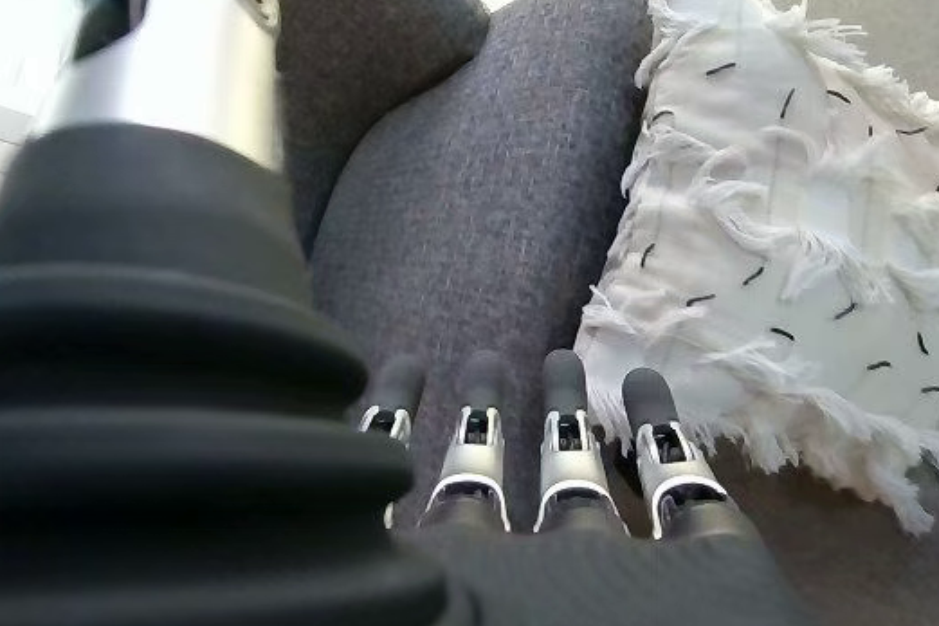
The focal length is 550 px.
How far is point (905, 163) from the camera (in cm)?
46.6
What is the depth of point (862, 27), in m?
0.73
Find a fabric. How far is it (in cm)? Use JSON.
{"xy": [806, 266], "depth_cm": 41.5}
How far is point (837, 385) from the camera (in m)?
0.44
